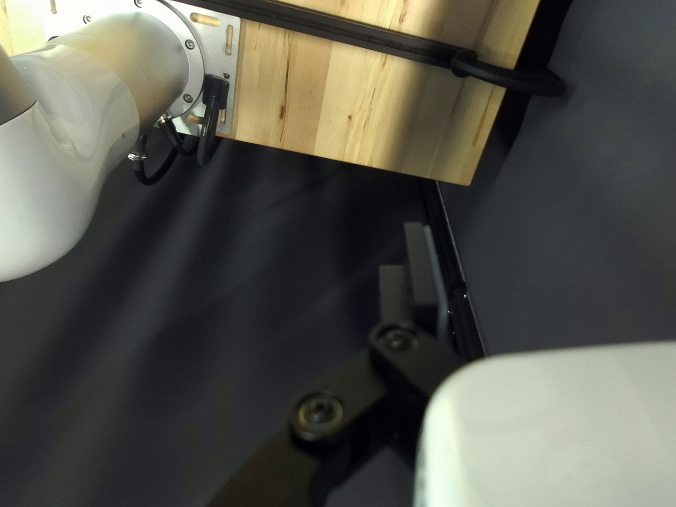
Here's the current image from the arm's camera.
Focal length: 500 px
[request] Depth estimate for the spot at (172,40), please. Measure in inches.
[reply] 19in
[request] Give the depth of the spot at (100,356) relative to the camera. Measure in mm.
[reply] 603mm
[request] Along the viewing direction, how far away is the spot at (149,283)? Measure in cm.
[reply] 68cm
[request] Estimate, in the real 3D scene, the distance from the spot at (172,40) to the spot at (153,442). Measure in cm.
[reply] 41cm
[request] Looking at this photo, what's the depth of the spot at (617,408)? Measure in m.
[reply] 0.07m
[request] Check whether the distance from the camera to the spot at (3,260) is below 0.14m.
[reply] nope
